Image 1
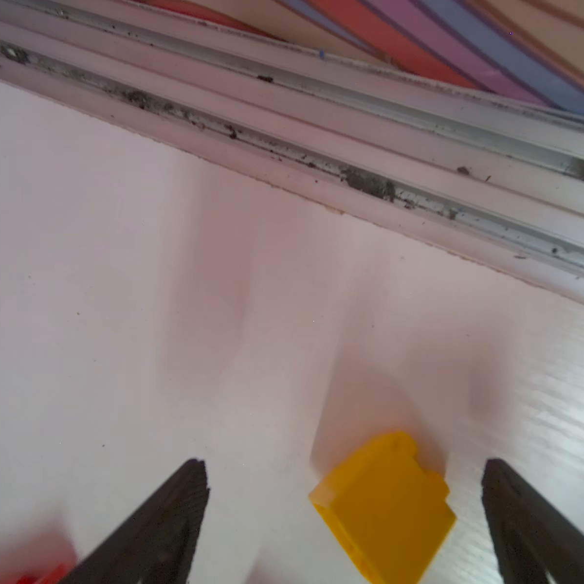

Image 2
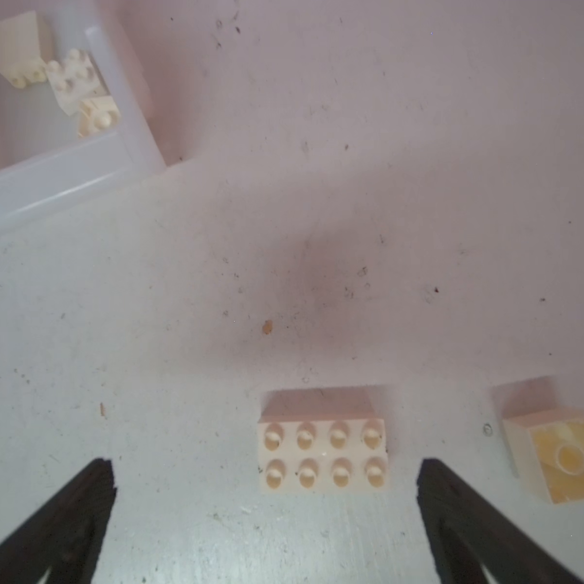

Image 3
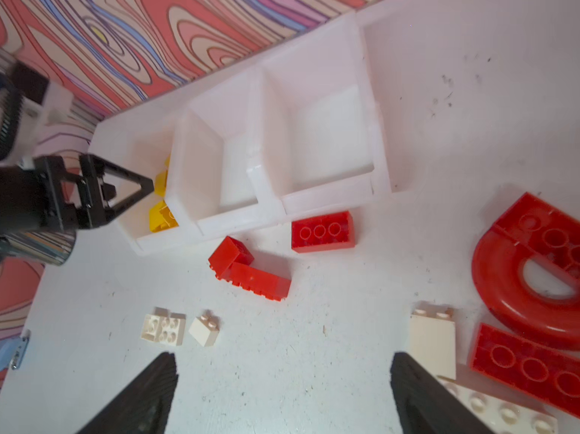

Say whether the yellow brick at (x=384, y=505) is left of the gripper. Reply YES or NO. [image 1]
NO

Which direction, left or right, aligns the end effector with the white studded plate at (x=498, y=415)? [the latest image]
Right

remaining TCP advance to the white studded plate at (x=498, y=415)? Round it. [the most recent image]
Roughly 0.03 metres

